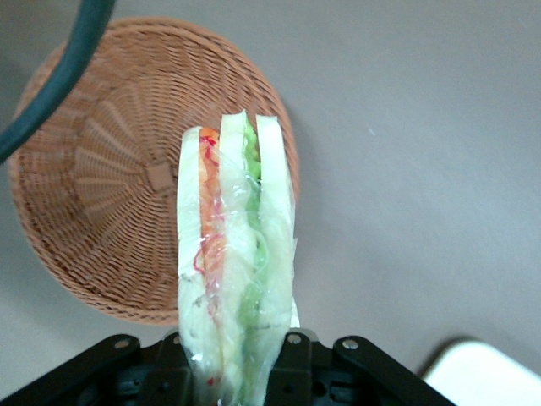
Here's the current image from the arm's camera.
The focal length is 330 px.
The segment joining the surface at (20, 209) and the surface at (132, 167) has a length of 0.117 m.
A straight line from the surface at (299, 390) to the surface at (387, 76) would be 0.316 m long.
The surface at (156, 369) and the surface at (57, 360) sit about 0.428 m from each other.
